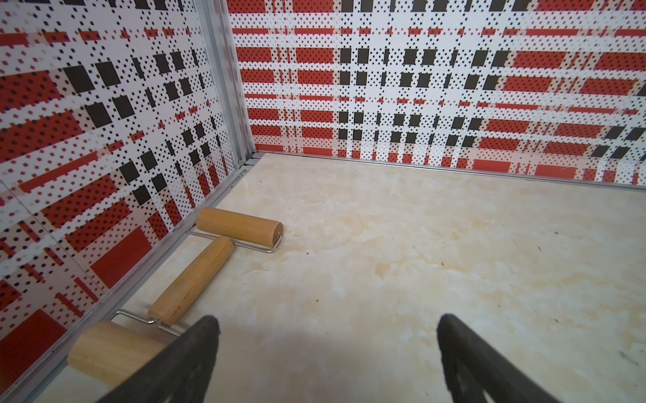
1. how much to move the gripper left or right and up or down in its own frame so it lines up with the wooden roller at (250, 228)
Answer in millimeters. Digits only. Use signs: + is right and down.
-91, 63
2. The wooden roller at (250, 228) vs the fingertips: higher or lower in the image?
Higher
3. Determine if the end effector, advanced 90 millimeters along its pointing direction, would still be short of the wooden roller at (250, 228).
Yes
